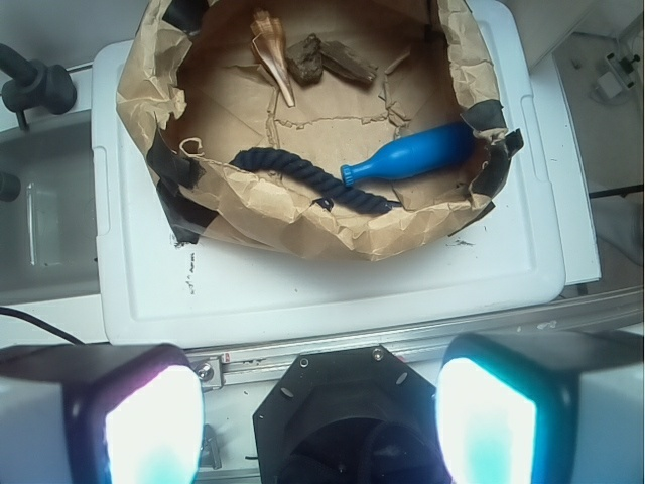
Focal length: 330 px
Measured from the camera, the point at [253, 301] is 295 millimetres away.
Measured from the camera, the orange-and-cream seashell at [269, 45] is 286 millimetres away.
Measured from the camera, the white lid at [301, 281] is 296 millimetres away.
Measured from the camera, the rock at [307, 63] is 291 millimetres away.
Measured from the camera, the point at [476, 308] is 292 millimetres away.
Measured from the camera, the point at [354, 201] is 286 millimetres away.
